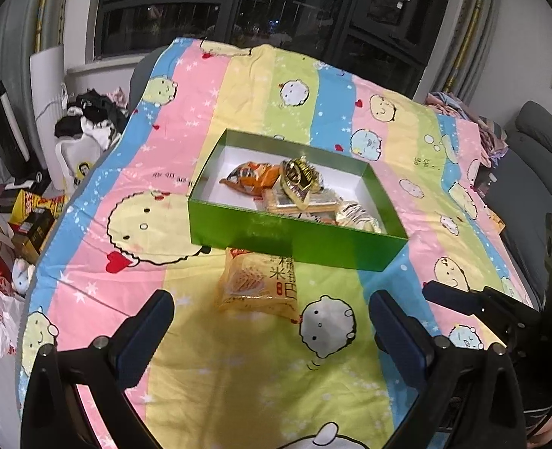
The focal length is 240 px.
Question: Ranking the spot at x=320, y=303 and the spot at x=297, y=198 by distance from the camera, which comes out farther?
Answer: The spot at x=297, y=198

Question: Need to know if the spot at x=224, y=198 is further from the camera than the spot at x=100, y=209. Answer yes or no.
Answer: Yes

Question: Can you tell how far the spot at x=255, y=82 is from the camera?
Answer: Approximately 48.6 cm

